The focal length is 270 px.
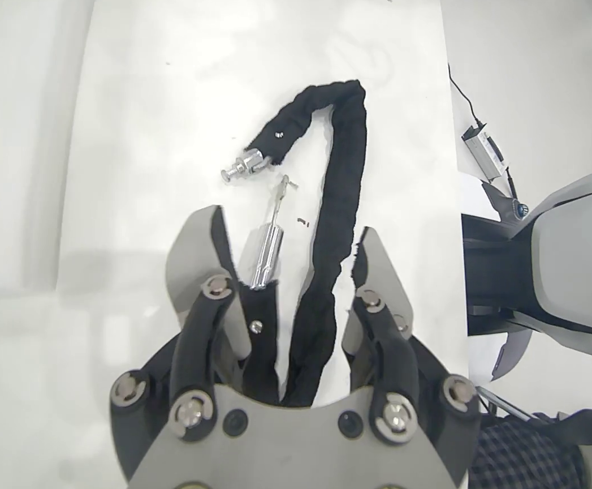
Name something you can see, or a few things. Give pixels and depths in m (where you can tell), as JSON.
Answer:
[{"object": "silver cylinder", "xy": [267, 256], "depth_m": 0.208}, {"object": "key", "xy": [281, 196], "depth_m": 0.227}, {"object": "table", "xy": [174, 71], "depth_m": 0.206}, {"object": "black chain", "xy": [344, 154]}]

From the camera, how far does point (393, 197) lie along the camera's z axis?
0.280 metres

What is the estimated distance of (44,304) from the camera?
158 millimetres

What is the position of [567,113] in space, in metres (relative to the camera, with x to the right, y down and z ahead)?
(2.112, -1.011, 1.912)

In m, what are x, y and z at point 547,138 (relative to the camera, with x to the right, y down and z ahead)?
(1.724, -0.722, 1.726)

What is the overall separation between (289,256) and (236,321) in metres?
0.143

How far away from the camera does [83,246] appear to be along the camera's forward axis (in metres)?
0.170

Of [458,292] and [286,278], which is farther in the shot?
[458,292]

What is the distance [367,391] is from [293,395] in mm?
160

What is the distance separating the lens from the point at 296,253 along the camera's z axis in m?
0.228

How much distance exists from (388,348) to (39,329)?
19.9cm

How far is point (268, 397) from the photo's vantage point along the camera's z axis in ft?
0.655

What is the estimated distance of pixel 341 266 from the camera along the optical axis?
245 millimetres

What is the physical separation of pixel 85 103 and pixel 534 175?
218.7 centimetres

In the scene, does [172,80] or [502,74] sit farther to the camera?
[502,74]

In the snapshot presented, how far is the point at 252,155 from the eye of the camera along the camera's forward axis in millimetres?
213

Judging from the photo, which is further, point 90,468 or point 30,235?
point 90,468

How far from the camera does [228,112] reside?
0.220m
